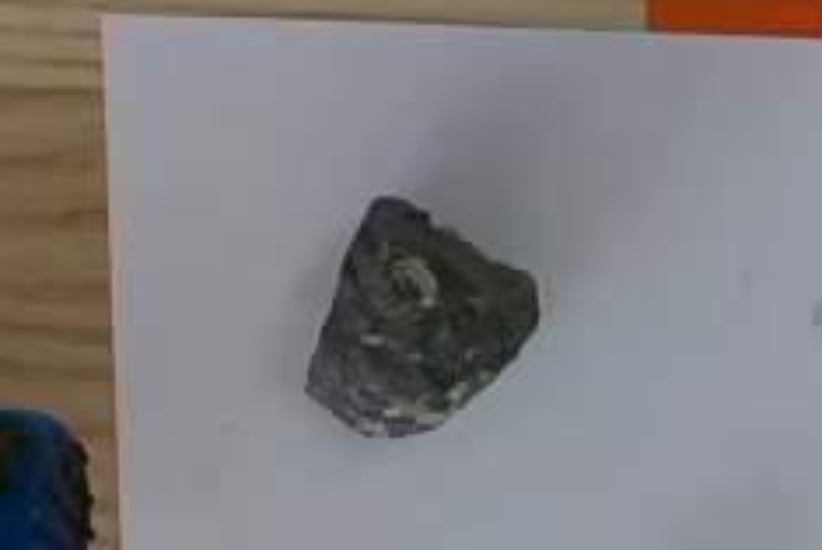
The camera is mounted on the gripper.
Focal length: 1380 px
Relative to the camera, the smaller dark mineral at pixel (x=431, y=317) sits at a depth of 13.7 centimetres.
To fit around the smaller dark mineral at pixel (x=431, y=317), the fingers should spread 1.9 centimetres.
